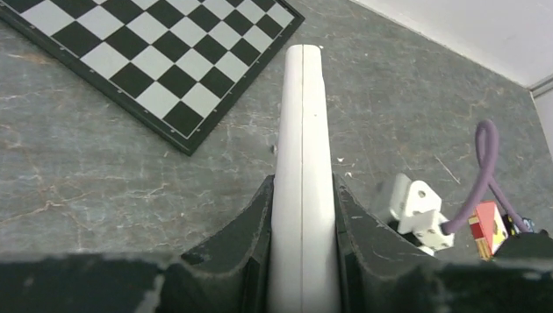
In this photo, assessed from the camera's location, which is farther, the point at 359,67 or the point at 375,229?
the point at 359,67

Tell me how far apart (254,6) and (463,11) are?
471 millimetres

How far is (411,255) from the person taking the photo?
7.7 cm

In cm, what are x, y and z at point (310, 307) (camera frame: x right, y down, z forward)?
(0.8, 3.3, 8.5)

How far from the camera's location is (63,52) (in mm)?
418

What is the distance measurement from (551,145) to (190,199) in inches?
34.31

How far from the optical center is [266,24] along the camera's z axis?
0.562m

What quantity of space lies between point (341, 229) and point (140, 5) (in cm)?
47.3

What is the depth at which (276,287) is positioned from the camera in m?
0.091

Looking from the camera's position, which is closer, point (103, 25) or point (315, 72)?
point (315, 72)

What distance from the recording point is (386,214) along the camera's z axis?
25.3 cm

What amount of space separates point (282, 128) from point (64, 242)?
32.6 centimetres

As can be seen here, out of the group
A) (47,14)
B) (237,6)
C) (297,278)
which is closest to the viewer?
(297,278)

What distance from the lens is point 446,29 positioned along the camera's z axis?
79.2cm

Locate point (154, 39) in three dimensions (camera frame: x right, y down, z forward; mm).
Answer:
(-148, -143, 470)

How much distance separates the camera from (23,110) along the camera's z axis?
1.315 feet

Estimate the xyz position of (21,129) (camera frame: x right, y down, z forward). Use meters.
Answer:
(-0.250, -0.027, 0.394)

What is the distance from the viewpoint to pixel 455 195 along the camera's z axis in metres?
0.633

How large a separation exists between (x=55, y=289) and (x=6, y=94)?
1.470ft

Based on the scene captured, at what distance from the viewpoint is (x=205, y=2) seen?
52.7 cm

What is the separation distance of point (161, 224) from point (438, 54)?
66.1cm

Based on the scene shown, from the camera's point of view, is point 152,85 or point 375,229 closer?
point 375,229

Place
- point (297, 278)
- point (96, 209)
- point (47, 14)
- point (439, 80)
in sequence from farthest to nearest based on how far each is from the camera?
point (439, 80) → point (47, 14) → point (96, 209) → point (297, 278)
